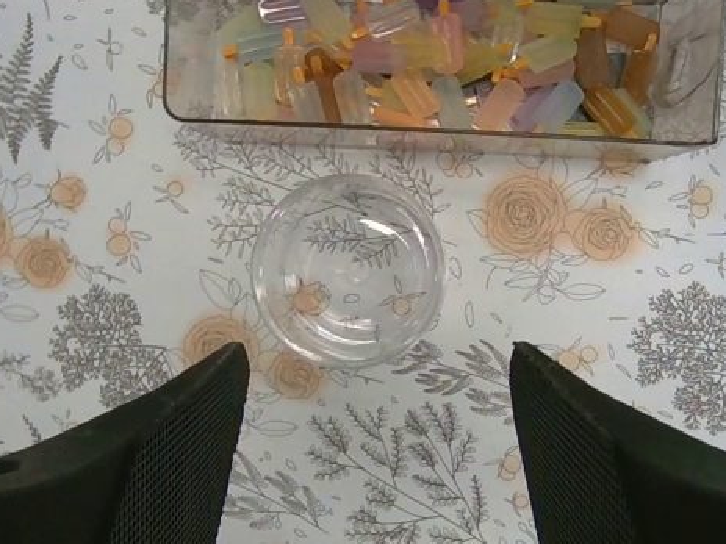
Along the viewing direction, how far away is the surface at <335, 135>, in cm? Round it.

28cm.

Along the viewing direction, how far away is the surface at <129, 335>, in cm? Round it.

33cm.

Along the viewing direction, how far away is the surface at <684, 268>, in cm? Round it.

30cm.

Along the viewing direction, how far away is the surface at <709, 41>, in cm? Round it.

24cm.

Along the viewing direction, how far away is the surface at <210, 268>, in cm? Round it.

32cm.

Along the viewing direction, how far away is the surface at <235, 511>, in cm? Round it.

32cm.

